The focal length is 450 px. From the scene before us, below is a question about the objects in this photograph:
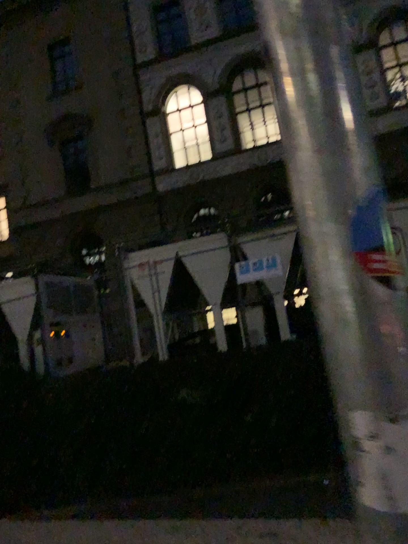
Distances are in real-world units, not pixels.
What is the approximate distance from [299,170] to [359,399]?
7.5 inches

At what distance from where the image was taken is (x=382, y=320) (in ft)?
1.13

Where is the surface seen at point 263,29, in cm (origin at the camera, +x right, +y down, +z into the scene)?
(6, -23, 43)

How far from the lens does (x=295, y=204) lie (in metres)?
0.40

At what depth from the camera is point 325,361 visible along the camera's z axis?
0.39 metres

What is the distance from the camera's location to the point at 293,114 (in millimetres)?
383

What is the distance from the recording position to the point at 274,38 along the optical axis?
0.41m

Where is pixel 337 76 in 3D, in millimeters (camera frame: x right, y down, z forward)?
(112, -158, 378)

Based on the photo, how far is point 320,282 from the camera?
380 millimetres

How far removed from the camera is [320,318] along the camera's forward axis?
385 mm

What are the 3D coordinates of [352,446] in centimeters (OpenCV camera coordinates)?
(12, 14, 36)

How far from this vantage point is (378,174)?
0.37m

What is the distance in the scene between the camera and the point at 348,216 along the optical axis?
1.17 feet

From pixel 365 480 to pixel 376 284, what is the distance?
152mm
